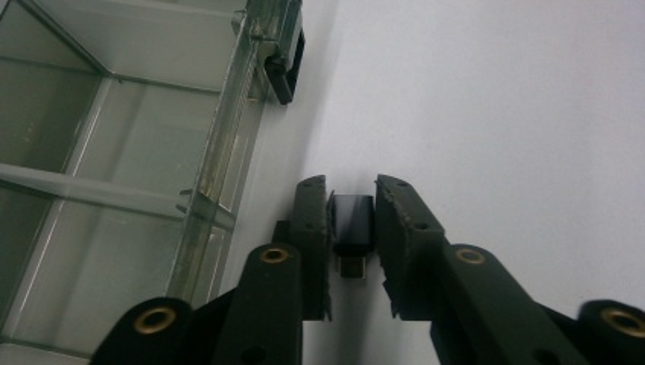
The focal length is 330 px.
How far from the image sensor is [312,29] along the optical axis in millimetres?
135

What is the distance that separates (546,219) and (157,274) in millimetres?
134

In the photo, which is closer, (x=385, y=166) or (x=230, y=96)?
(x=230, y=96)

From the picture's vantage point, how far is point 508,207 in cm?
11.6

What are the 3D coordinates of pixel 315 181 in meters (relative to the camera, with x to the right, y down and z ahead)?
(-0.002, 0.000, 0.097)

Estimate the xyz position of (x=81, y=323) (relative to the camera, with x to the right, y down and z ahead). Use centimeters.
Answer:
(-7.7, 4.5, 10.5)

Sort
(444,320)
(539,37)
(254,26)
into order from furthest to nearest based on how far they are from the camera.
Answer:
(539,37) → (254,26) → (444,320)

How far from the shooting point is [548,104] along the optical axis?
12.6cm

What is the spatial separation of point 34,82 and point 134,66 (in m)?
0.029

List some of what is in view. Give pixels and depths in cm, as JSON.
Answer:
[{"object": "small black plug", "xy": [352, 225], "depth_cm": 9.1}]

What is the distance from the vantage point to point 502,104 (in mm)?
126

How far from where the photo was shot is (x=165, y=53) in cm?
10.6

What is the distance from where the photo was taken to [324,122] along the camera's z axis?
0.408ft

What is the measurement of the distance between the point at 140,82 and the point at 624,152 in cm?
18.3

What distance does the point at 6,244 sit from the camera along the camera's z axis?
0.099 metres

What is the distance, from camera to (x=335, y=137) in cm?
12.3

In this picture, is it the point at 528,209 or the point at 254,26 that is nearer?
the point at 254,26

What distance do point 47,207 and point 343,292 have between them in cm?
10.3
